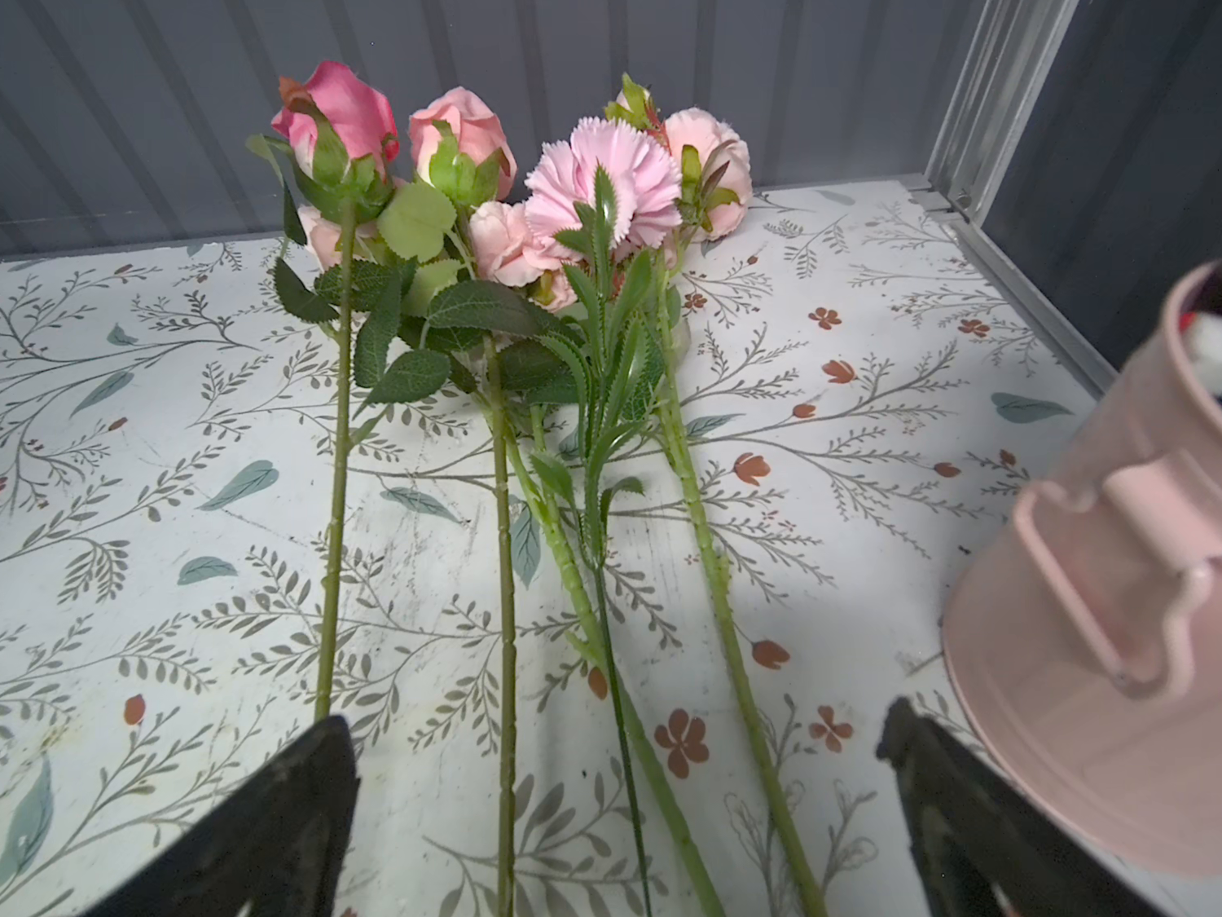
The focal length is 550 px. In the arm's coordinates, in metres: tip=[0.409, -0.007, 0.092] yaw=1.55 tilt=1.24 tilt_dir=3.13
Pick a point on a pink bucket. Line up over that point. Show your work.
Pink bucket: pixel (1143, 633)
Where the gripper would land: (642, 848)
Gap right in the image ~ 0.103 m
Gap up in the image ~ 0.021 m
Image right, in the arm's axes = (cos(yaw), sin(yaw)) = (cos(1.55), sin(1.55)) = (0.021, 1.000)
Image up, in the arm's axes = (-sin(yaw), cos(yaw)) = (-1.000, 0.021)
Move = gap right * image right + gap up * image up = 0.103 * (0.021, 1.000) + 0.021 * (-1.000, 0.021) = (-0.019, 0.103) m
New position = tip + move = (0.409, -0.007) + (-0.019, 0.103) = (0.390, 0.096) m
Distance to move = sqrt((-0.019)**2 + 0.103**2) = 0.105 m
Lined up to begin with (within 0.02 m)? 0.105 >= 0.02, so no
